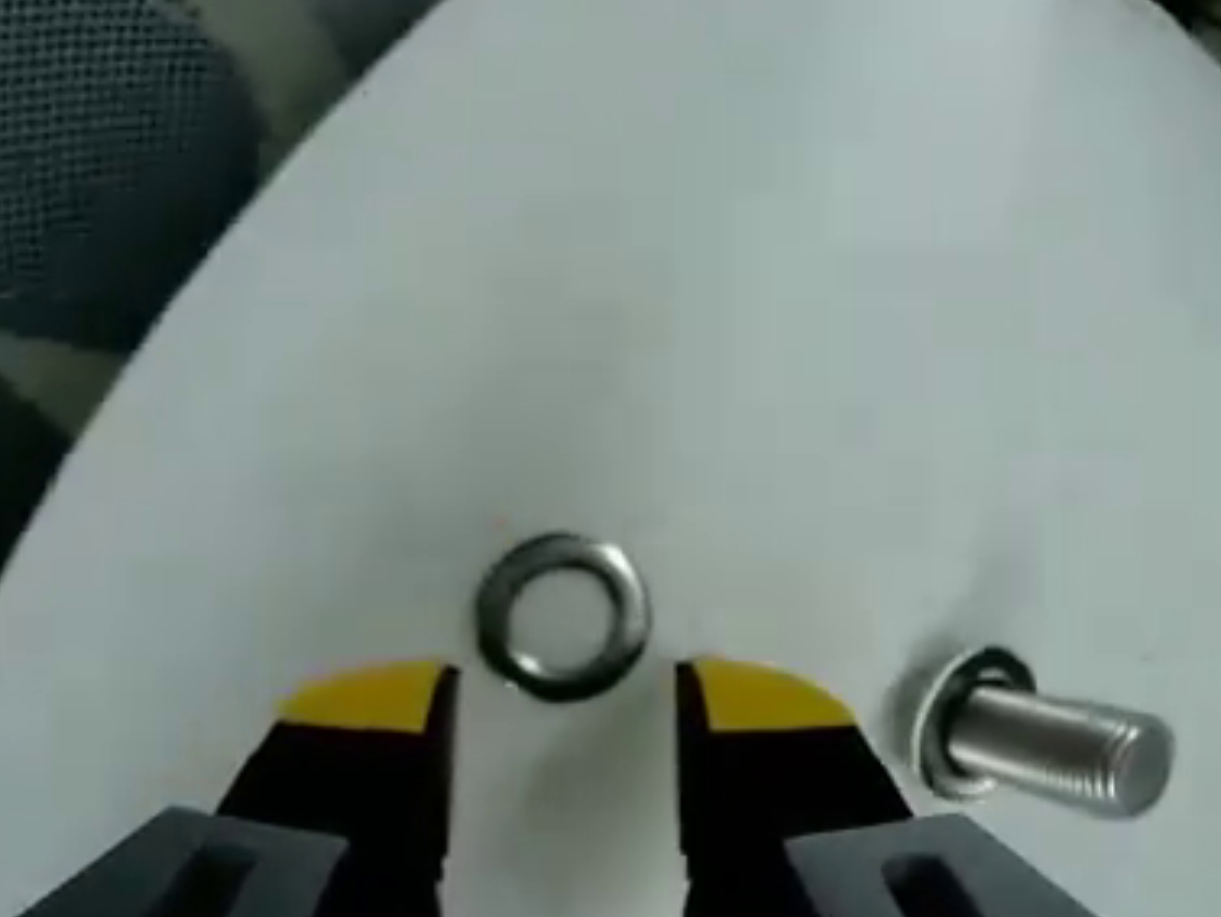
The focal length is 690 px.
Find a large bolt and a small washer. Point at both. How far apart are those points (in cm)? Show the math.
Large bolt: at (989, 730), depth ≈ 10.3 cm
Small washer: at (558, 552), depth ≈ 13.9 cm
Gap across the image ≈ 9.3 cm
Depth gap = 13.9 − 10.3 = 3.6 cm
Straight-line distance = √(gap across the image² + depth gap²) = √(9.3² + 3.6²) = 10.0 cm
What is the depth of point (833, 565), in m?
0.14
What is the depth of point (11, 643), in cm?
12.9
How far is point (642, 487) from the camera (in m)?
0.14
